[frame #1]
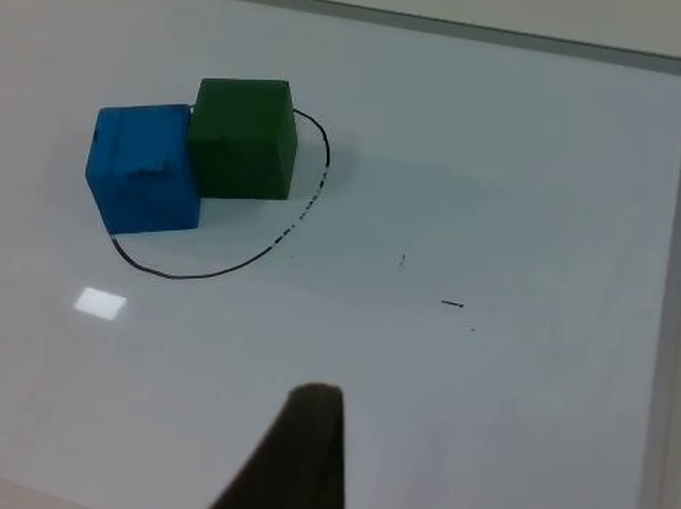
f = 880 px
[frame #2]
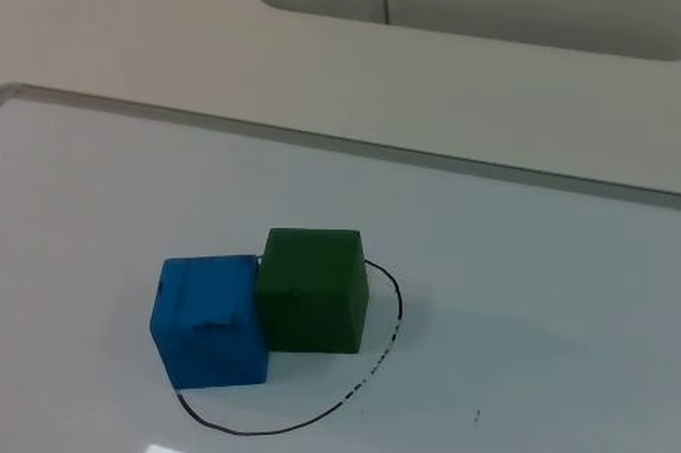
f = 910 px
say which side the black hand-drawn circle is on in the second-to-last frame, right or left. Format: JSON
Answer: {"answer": "left"}
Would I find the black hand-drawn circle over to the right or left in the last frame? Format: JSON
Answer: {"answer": "left"}
